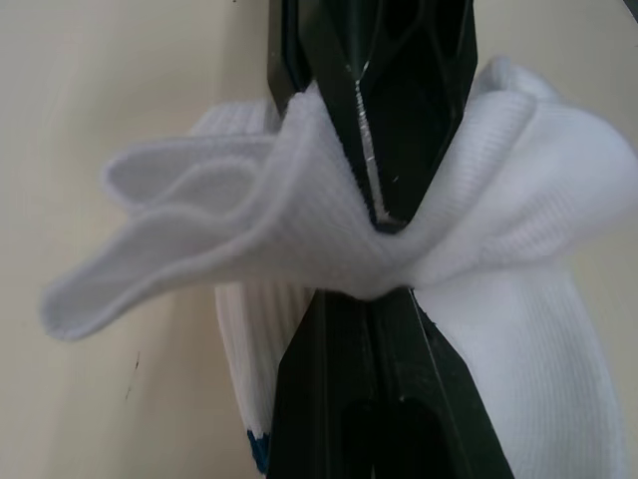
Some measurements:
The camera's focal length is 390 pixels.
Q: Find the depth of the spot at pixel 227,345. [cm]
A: 9.0
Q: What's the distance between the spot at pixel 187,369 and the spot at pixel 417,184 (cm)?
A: 7.3
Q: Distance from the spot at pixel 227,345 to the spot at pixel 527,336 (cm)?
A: 7.0
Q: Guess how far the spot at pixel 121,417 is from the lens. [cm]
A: 9.4
